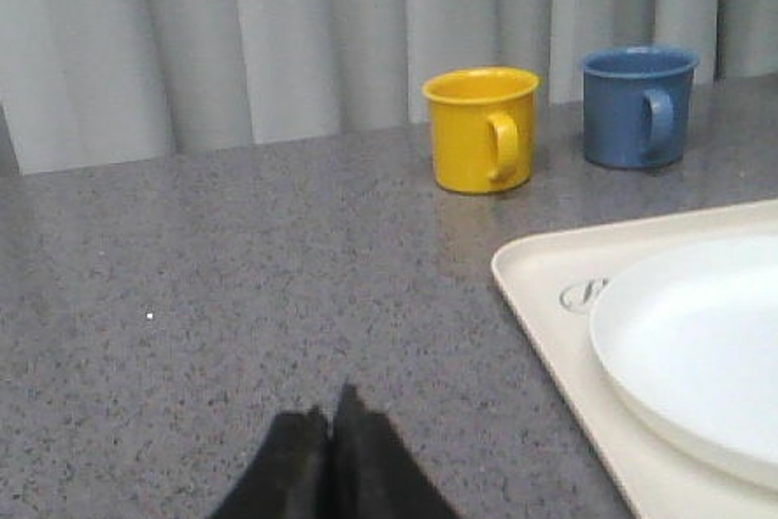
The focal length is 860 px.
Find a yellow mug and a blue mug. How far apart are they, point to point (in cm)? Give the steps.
Yellow mug: pixel (482, 130), depth ~ 54.8 cm
Blue mug: pixel (640, 107), depth ~ 55.7 cm
Difference across the image ~ 10.4 cm
Depth difference = 55.7 - 54.8 = 0.9 cm
Total distance = sqrt(difference across the image**2 + depth difference**2) = sqrt(10.4**2 + 0.9**2) = 10.4 cm
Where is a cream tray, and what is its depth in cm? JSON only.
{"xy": [649, 511], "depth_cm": 28.8}
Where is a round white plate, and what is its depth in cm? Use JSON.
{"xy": [754, 344], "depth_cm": 38.1}
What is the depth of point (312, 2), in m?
0.68
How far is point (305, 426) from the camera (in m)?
0.11
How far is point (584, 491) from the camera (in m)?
0.32
